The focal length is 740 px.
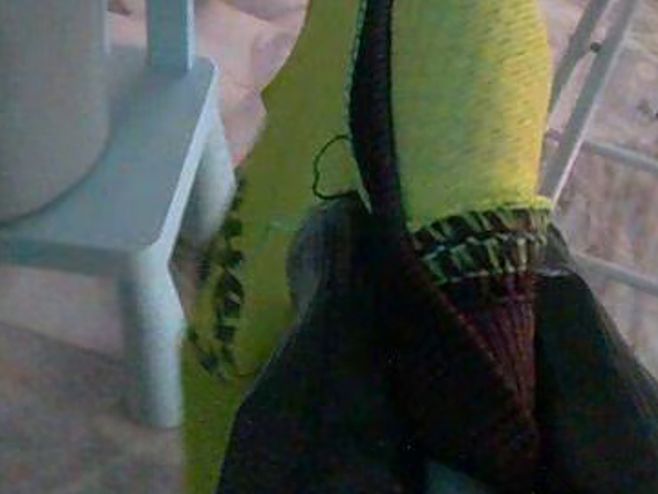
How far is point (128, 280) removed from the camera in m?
0.693

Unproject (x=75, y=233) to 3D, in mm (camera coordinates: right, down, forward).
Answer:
(-223, -13, 665)

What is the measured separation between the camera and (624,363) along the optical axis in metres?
0.063

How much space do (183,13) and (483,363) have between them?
0.798 metres

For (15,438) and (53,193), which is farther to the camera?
(15,438)

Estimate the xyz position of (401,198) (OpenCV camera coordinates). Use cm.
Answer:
(0.7, -0.5, 6.9)

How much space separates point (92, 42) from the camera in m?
0.628

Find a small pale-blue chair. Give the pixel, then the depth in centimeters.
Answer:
(97,202), 69.4 centimeters

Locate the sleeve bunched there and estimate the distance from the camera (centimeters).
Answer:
(468, 74), 7.2 centimeters

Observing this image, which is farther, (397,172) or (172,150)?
(172,150)

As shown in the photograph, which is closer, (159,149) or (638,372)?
(638,372)

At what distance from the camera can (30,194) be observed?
2.134 feet

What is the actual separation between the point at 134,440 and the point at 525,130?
85.1 cm

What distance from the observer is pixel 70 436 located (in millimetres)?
853

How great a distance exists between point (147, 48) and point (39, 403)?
42.3cm

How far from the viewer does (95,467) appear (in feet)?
2.737

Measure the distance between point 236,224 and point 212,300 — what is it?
0.057 feet

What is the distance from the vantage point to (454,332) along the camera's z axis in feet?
0.201

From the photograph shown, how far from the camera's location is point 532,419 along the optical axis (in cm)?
6.2
